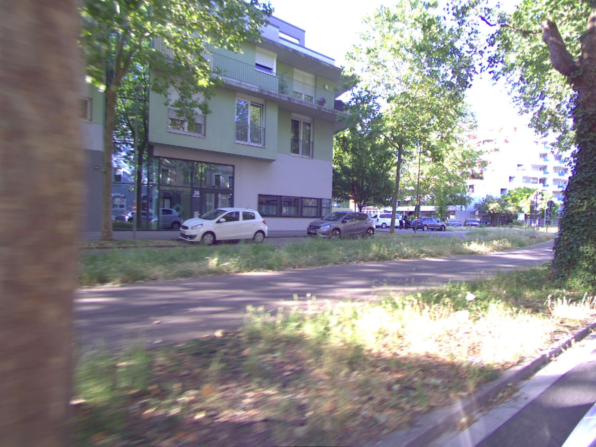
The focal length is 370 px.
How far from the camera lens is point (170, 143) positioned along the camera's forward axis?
18860 millimetres

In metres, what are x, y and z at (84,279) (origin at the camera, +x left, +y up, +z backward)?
(3.32, -0.84, -5.88)

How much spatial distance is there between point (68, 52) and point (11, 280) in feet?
16.4

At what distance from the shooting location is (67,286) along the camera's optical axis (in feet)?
18.4

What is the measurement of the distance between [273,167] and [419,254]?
47.8 ft

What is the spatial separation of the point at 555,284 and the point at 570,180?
2.20 metres

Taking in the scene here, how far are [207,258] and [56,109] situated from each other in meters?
6.42

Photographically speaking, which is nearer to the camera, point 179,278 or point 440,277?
point 179,278

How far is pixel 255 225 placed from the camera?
53.7 feet

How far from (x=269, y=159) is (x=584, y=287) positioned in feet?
62.1

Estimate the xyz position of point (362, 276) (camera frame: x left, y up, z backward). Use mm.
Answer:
(-1272, -1004, -7267)

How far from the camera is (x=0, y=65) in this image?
1.50 metres

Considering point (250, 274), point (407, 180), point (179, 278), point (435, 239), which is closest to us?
point (179, 278)

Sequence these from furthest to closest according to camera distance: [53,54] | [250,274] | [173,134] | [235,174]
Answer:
[235,174], [173,134], [250,274], [53,54]

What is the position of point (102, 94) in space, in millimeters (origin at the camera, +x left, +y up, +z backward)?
(972, 618, -1866)

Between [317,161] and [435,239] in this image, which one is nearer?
[435,239]

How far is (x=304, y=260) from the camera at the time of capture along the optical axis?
28.5ft

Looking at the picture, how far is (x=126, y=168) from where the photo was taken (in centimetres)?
4989

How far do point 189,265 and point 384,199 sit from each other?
27.4 meters

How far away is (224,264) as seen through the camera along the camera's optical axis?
7.55 metres

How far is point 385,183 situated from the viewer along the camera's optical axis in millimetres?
29309

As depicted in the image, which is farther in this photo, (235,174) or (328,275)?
(235,174)

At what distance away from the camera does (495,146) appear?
78287 mm
